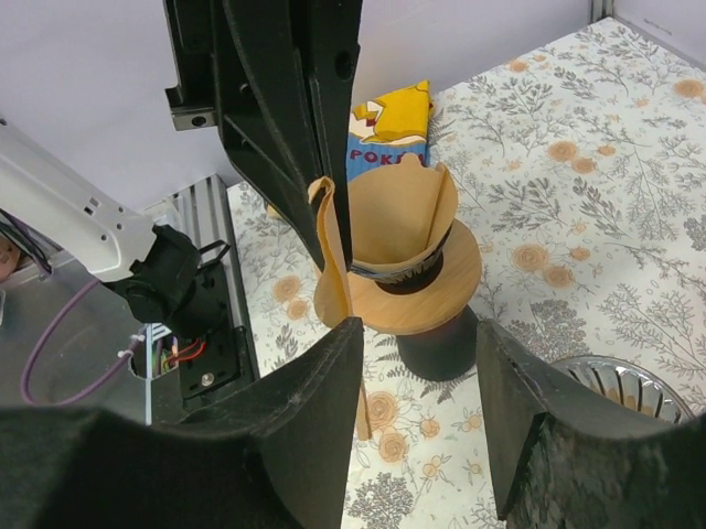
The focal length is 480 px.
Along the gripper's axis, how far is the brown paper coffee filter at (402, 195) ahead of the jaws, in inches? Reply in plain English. Measured along the approach axis, the fingertips are short of the brown paper coffee filter at (402, 195) by 7.8 in.
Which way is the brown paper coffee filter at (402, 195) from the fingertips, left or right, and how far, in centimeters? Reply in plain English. The left/right gap between the gripper fingers and the brown paper coffee filter at (402, 195) measures 1.4 cm left.
